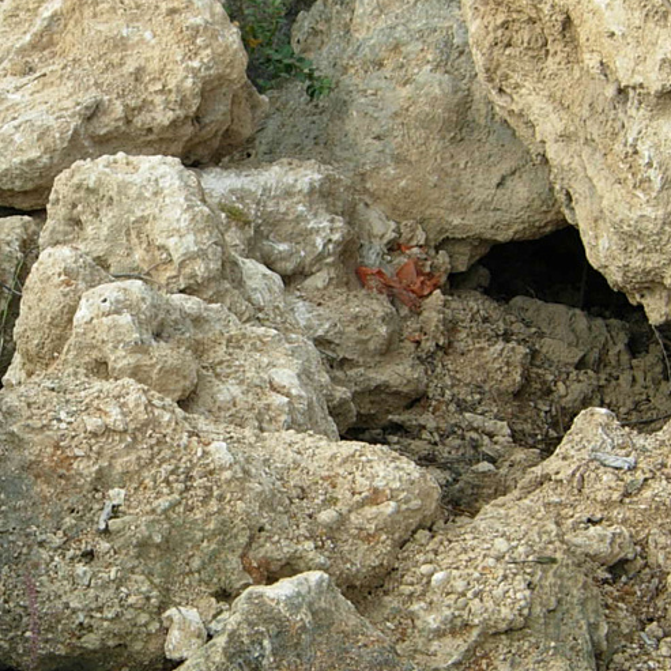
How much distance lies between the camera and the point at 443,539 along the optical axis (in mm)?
2689

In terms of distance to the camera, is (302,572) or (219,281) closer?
(302,572)

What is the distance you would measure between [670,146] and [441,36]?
1044mm

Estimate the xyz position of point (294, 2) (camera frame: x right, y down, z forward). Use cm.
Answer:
(-13, -111, 465)

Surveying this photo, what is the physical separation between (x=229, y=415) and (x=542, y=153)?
1.25m

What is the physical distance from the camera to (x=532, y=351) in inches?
157

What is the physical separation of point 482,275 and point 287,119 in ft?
2.50

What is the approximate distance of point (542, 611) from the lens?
8.17 ft

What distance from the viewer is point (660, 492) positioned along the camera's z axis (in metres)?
2.77

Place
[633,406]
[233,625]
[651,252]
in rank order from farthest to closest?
[633,406]
[651,252]
[233,625]

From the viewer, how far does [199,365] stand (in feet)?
9.87

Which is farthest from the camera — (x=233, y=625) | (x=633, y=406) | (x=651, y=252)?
(x=633, y=406)

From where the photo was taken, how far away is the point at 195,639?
7.66 ft

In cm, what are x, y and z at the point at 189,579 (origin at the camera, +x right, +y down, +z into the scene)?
(-26, 44, 249)

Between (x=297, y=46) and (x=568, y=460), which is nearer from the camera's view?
(x=568, y=460)

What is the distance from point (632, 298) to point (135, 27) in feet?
4.91

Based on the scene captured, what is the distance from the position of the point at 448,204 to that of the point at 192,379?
4.59 ft

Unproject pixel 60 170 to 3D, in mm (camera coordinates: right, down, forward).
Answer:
(-717, -429, 3665)

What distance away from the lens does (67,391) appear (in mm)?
2669

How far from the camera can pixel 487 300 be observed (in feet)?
13.4

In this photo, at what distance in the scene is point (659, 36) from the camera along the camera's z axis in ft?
10.5

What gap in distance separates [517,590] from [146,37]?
76.5 inches
